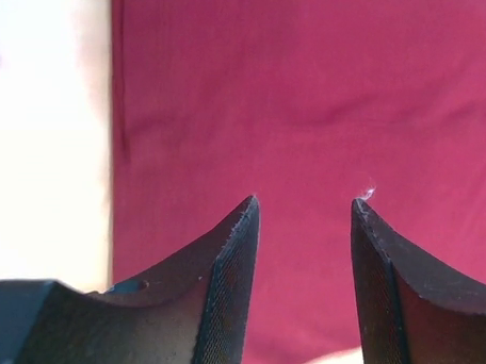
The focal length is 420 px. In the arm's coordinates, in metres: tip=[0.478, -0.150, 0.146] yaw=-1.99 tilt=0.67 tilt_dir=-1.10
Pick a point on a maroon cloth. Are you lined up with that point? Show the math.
Maroon cloth: at (305, 66)
Spot straight below the gripper: (212, 116)
Error right in the picture: about 0.063 m
Error up in the picture: about 0.027 m
Picture right, in the arm's axes = (cos(yaw), sin(yaw)) = (cos(-1.99), sin(-1.99)) = (-0.407, -0.913)
Picture up, in the arm's axes = (-sin(yaw), cos(yaw)) = (0.913, -0.407)
Move = error right * picture right + error up * picture up = 0.063 * (-0.407, -0.913) + 0.027 * (0.913, -0.407) = (-0.001, -0.069) m
Target = tip + move = (0.478, -0.150) + (-0.001, -0.069) = (0.477, -0.219) m
Length of the move = sqrt((-0.001)^2 + (-0.069)^2) = 0.069 m
Lined up (within 0.02 m)? 0.069 >= 0.02, so no
